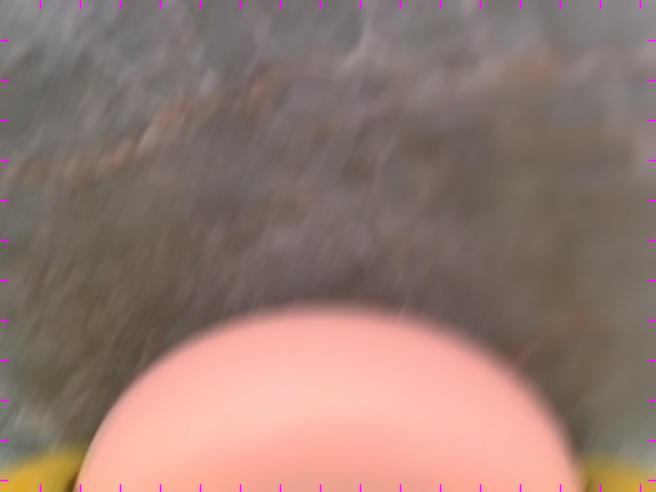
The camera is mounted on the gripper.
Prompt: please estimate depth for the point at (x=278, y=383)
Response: 7.4 cm

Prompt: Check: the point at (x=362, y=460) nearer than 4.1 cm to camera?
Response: no

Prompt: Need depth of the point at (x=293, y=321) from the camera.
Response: 7.8 cm

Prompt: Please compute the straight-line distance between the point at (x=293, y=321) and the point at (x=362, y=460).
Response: 1.4 cm

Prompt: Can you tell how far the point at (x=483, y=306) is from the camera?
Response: 8.2 cm

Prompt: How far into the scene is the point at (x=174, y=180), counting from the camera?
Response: 7.5 cm

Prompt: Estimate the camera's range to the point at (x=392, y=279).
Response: 8.1 cm

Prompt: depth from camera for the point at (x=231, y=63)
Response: 6.9 cm

